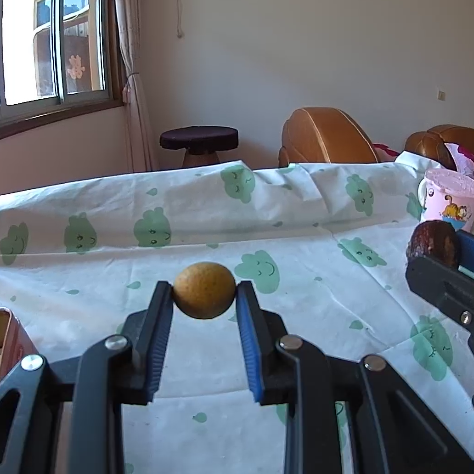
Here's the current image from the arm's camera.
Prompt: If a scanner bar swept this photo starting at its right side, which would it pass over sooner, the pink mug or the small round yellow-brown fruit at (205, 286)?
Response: The pink mug.

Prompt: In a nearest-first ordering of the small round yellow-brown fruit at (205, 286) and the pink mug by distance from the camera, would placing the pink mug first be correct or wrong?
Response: Wrong.

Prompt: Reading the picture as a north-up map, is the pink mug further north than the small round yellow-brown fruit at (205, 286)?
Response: Yes.

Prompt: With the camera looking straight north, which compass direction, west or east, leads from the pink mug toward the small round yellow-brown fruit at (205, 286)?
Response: West.

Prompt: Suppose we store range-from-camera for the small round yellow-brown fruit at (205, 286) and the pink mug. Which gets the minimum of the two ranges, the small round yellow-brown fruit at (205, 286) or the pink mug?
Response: The small round yellow-brown fruit.

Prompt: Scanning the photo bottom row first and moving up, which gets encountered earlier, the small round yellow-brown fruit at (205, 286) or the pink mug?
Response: The small round yellow-brown fruit.

